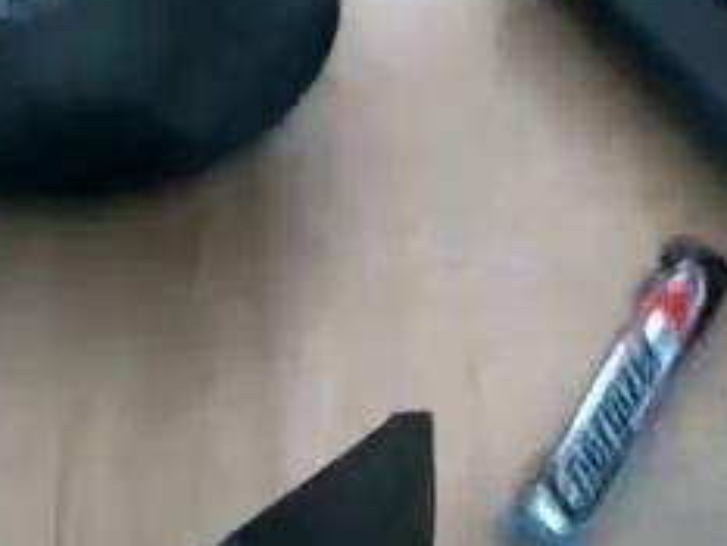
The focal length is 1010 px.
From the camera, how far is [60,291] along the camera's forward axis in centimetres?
13.3

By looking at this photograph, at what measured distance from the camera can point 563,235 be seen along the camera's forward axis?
13.7cm

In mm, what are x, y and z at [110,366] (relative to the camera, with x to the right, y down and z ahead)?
(-30, 11, 127)

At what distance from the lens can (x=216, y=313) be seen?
0.131m

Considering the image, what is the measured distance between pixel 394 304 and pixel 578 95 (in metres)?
0.046

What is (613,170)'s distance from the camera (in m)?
0.143

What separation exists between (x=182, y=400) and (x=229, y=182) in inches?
1.29

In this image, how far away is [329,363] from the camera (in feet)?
0.417

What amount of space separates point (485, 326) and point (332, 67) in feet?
0.160

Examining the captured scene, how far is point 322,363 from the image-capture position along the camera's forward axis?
127 millimetres

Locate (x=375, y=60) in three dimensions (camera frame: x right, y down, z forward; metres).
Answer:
(0.003, -0.032, 0.154)

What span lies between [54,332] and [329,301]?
34mm

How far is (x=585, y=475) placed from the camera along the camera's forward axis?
0.376ft

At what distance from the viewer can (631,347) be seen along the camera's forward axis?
12.3 cm

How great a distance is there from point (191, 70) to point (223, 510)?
51 millimetres

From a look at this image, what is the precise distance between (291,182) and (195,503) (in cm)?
4.7

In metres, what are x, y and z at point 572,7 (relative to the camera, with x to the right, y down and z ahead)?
(0.031, -0.039, 0.147)

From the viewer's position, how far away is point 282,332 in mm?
130
